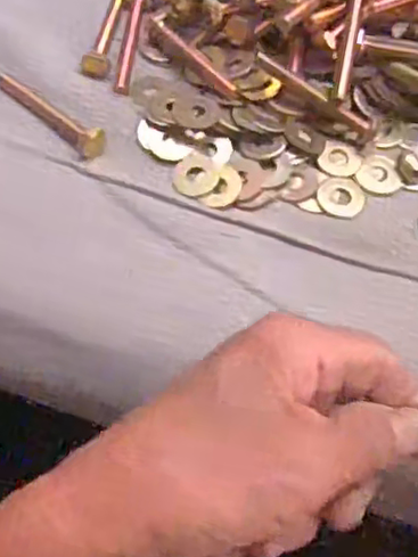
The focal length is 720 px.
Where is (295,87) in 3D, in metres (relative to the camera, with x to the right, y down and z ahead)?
(0.039, -0.086, 0.320)

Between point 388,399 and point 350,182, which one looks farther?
point 350,182

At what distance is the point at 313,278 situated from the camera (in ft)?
0.990

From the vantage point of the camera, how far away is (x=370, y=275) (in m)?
0.306

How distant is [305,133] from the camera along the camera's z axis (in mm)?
329

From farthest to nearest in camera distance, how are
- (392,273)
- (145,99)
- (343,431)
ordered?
(145,99)
(392,273)
(343,431)

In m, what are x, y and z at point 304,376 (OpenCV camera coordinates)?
(0.030, 0.030, 0.226)

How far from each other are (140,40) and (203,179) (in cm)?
8.9

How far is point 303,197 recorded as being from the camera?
318 mm

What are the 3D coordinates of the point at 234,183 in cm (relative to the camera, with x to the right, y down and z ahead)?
(1.1, -4.2, 31.9)

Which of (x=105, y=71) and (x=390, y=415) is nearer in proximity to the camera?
(x=390, y=415)

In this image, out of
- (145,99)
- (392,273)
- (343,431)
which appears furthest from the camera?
(145,99)

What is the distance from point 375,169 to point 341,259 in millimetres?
51

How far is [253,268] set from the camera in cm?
30.2

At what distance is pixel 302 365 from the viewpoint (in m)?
0.227

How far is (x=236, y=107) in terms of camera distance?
0.325 m

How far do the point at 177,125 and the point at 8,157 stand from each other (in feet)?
0.253

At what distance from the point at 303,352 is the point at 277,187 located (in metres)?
0.110

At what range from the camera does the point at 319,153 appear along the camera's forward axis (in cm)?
32.6

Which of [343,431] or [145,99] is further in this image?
[145,99]

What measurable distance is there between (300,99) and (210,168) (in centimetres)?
5.2

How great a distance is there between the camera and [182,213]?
0.313m

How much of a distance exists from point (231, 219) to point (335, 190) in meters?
0.049
